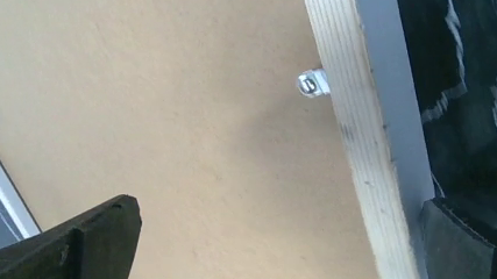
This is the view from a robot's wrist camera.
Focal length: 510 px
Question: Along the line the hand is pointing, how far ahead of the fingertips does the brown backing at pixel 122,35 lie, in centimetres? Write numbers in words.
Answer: Nine centimetres

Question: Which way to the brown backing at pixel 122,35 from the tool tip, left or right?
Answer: Left

